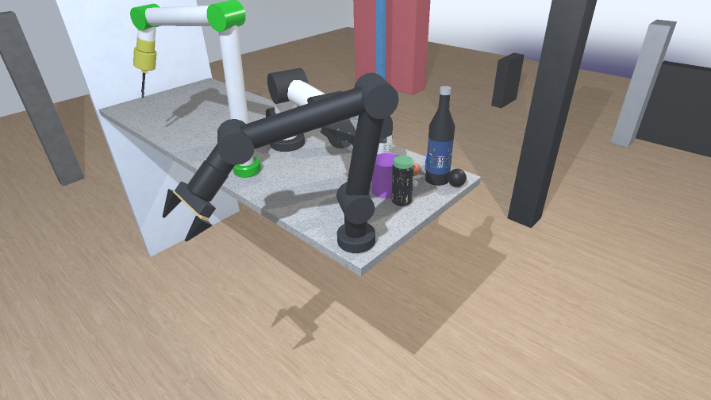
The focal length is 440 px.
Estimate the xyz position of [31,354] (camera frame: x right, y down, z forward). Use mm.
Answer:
(-1425, 679, 1933)

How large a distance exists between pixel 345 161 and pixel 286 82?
1.075ft

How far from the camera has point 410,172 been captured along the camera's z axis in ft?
4.010

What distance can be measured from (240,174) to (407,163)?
0.569 m

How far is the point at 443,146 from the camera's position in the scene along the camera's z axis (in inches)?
51.19

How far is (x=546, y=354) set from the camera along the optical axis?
186.9 centimetres

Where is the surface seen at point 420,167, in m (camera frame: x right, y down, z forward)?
(0.211, -0.105, 1.434)

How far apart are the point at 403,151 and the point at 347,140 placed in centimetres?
41.2

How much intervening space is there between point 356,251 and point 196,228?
0.388 m

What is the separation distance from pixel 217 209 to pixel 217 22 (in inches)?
65.92

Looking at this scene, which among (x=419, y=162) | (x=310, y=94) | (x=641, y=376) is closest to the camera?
(x=310, y=94)

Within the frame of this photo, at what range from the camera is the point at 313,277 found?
7.535ft

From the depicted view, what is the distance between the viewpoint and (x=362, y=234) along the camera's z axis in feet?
3.633

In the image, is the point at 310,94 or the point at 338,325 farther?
the point at 338,325

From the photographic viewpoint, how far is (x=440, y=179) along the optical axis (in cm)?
136.4

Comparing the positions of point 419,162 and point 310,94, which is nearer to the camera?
point 310,94

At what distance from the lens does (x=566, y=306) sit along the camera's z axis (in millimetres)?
2088

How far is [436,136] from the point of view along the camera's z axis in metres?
1.289

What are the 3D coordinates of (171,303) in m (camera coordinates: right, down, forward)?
(-0.909, 0.510, 2.166)

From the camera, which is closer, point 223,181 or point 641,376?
point 223,181

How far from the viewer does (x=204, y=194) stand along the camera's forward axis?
957mm

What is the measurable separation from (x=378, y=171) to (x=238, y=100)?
1.537 ft

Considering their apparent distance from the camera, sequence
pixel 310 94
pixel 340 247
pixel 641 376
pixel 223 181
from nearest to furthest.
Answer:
pixel 223 181, pixel 340 247, pixel 310 94, pixel 641 376
